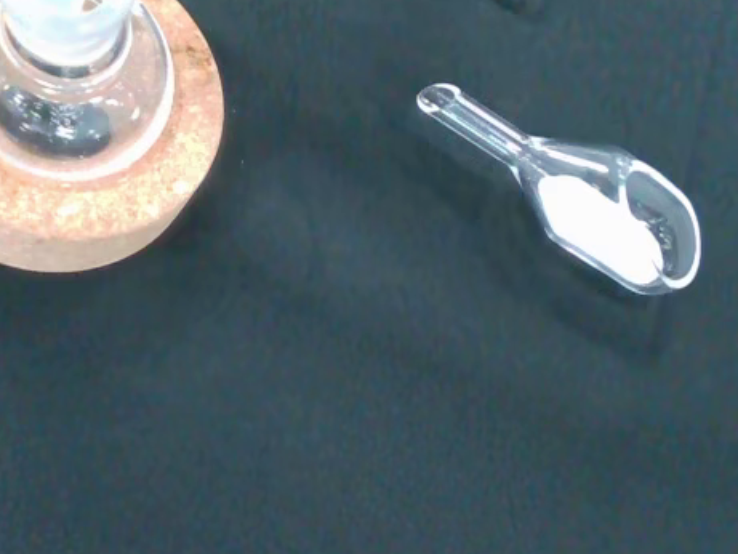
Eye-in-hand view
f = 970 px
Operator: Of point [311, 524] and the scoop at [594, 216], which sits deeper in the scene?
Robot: It would be the scoop at [594, 216].
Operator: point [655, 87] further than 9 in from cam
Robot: Yes.
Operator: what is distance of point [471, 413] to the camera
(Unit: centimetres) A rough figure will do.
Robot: Around 29 cm.
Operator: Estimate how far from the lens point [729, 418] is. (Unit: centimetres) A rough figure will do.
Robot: The depth is 33 cm.
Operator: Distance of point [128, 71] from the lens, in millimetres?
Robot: Roughly 226 mm.
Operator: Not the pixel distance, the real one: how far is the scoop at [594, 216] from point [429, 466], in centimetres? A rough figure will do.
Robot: Looks like 10 cm.
